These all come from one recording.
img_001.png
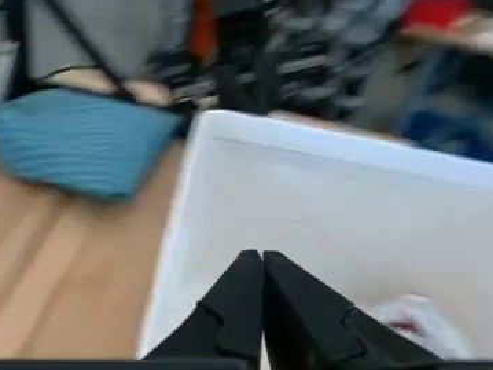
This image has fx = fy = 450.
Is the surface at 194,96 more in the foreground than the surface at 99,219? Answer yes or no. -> yes
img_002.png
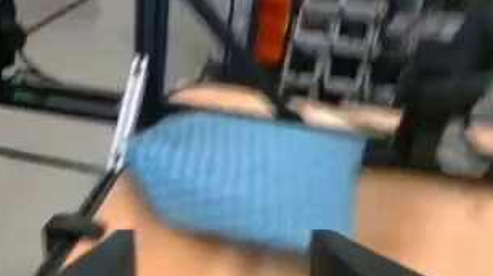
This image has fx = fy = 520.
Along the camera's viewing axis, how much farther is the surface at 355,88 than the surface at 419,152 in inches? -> 70.2 inches
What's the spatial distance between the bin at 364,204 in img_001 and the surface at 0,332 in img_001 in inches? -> 15.3 inches
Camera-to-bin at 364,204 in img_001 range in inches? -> 18.1 inches
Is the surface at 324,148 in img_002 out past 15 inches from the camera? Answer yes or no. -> yes
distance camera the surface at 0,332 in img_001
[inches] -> 16.6 inches
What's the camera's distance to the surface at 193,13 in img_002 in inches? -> 25.4 inches
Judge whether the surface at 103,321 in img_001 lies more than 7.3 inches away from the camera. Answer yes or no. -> yes
